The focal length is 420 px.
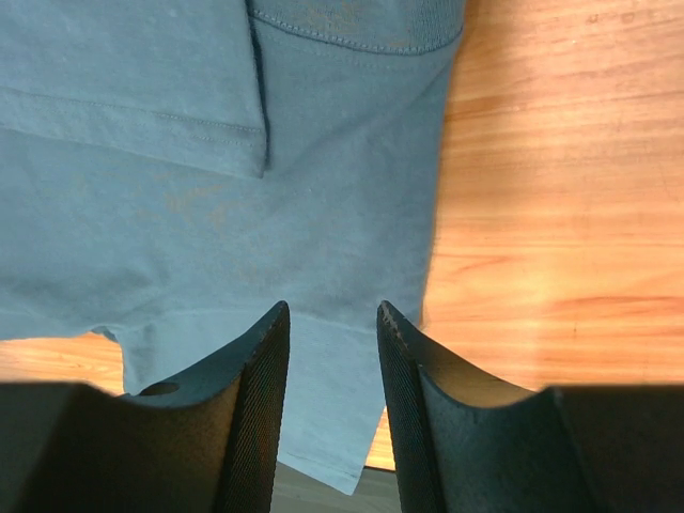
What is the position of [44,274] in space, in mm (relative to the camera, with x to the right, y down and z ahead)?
(-201, 13, 281)

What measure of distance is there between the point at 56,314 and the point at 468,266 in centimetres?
28.1

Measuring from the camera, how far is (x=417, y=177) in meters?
0.165

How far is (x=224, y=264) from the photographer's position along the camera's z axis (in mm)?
228

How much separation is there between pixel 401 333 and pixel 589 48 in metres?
0.107

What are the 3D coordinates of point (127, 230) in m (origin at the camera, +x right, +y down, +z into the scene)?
(-0.120, -0.014, 0.235)

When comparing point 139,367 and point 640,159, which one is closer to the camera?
point 640,159

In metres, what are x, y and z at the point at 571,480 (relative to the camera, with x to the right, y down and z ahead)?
(0.018, 0.018, 0.032)

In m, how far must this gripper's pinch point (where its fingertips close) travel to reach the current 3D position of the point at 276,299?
0.088

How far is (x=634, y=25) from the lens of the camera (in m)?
0.121

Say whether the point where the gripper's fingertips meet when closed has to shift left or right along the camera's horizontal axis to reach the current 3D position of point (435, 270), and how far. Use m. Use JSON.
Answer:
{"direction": "right", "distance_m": 0.046}

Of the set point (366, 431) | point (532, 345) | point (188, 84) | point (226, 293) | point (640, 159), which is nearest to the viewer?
point (640, 159)

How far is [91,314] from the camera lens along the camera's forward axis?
0.272 m

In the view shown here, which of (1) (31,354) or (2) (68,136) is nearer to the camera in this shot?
(2) (68,136)

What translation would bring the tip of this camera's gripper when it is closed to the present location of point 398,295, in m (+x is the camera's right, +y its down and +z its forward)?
(0.031, 0.000, 0.053)

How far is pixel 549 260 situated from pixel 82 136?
227 millimetres

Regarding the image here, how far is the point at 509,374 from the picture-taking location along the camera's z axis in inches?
8.40

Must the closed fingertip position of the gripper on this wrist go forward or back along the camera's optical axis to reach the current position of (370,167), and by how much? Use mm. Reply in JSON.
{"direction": "forward", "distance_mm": 20}

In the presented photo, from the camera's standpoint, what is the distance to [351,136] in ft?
0.540

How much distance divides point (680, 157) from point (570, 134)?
0.116 feet

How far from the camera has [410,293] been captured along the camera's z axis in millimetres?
199

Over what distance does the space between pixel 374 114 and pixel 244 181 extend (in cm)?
7.1

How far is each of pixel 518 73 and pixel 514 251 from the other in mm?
71

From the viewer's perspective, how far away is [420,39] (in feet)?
0.449

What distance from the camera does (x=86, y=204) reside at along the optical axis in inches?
9.19

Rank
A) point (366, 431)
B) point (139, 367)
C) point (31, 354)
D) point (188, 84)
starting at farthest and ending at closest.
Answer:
point (31, 354), point (139, 367), point (366, 431), point (188, 84)
